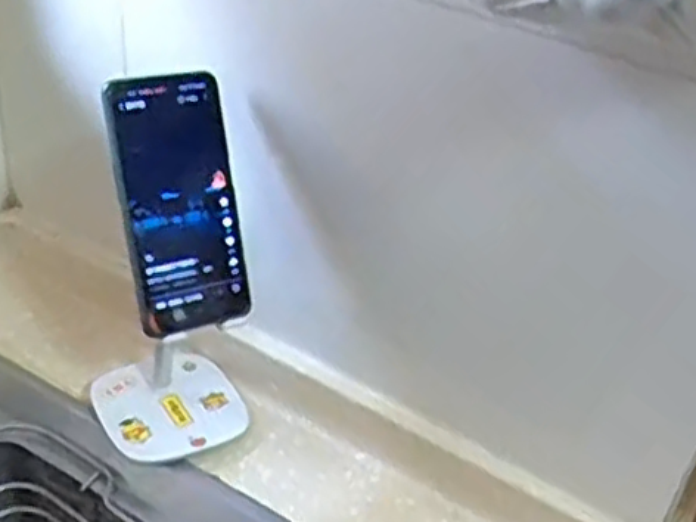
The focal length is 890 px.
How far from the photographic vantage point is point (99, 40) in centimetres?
64.8

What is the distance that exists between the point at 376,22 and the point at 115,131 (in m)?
0.176

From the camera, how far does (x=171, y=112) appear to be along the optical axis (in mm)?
569

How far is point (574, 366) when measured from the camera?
0.569 metres

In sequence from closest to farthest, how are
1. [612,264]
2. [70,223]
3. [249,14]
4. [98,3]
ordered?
[612,264] → [249,14] → [98,3] → [70,223]

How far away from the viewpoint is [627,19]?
31.4 cm

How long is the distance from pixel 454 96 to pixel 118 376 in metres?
0.356

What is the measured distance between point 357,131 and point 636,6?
0.274 meters

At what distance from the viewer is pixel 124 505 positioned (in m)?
0.624

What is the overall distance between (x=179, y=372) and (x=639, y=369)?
35.6 centimetres

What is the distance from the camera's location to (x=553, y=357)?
22.63 inches

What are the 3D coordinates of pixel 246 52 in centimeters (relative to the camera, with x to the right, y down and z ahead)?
(-6.6, -13.7, 58.2)

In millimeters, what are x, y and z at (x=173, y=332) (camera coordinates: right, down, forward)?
(-116, 47, 585)

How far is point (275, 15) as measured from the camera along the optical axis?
555 millimetres

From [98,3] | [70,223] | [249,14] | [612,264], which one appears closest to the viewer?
[612,264]

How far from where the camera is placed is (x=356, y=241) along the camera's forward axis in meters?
0.614

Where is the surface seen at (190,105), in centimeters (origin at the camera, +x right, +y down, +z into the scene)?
(-10.2, -10.1, 57.6)

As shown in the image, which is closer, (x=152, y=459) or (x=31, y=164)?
(x=152, y=459)

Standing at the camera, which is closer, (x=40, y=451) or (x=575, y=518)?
(x=575, y=518)

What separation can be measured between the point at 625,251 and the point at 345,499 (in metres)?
0.271

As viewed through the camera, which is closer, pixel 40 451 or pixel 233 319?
pixel 233 319

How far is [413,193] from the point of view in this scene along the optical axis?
56.9 cm

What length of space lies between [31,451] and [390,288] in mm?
303
